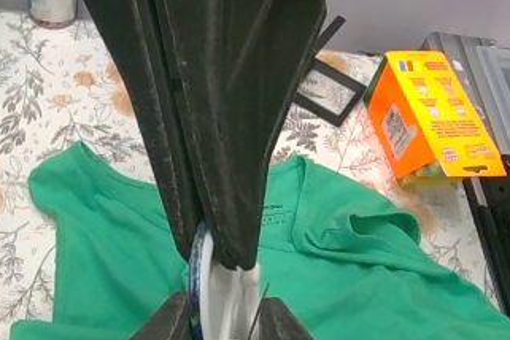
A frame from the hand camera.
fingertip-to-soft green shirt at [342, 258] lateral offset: right: 9.7 centimetres
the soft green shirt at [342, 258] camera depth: 55.3 centimetres
